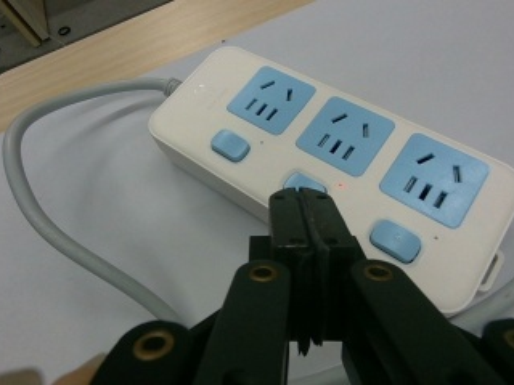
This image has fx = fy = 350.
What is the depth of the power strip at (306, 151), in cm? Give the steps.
Physical span ~ 16.1 cm
Opposite edges: (180, 87), (496, 249)
Apparent span = sqrt((496 - 180)**2 + (249 - 87)**2) = 355 px
Distance from the camera = focal length * physical span / apparent span = 350 * 16.1 / 355 = 15.9 cm
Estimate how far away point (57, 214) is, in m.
0.197
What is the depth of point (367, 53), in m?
0.215
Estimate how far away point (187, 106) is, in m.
0.178
